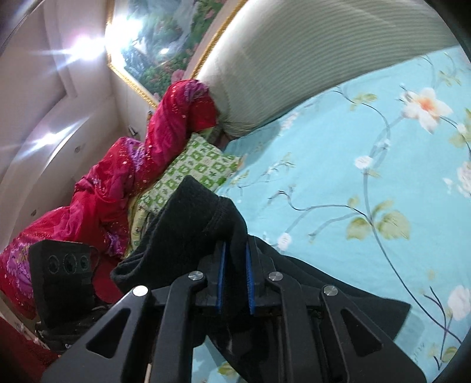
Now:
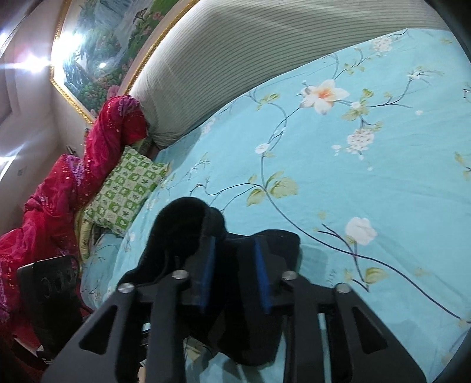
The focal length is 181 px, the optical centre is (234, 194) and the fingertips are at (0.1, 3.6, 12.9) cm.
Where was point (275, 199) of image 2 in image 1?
[383, 239]
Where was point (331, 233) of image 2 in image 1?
[435, 300]
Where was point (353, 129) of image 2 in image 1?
[462, 161]
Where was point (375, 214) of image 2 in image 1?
out of view
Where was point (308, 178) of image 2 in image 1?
[421, 219]
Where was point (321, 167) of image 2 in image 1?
[434, 206]
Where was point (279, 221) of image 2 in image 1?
[385, 271]
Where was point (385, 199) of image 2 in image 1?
out of view
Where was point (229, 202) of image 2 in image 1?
[322, 227]
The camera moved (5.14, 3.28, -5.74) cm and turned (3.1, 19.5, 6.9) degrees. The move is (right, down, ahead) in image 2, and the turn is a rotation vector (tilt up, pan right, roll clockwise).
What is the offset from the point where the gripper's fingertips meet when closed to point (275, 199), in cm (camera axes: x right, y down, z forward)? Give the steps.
Same point in image 1: (383, 239)
Lens distortion: too large to triangulate
Estimated depth ≈ 23.6 cm
Right of the camera ≈ 5.5 cm
Down from the camera ≈ 0.6 cm
From the fingertips = (right, down, depth) - fingertips = (5.5, 0.6, 23.6) - (0.1, 3.6, 12.9) = (5.4, -3.0, 10.7) cm
Between the fingers? no
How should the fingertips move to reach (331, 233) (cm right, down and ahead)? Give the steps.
Same point in image 1: (435, 300)
Lens distortion: too large to triangulate
Estimated depth ≈ 15.7 cm
Right of the camera ≈ 9.5 cm
Down from the camera ≈ 3.8 cm
From the fingertips = (right, down, depth) - fingertips = (9.5, 3.8, 15.7) - (0.1, 3.6, 12.9) = (9.4, 0.2, 2.8) cm
Between the fingers? no
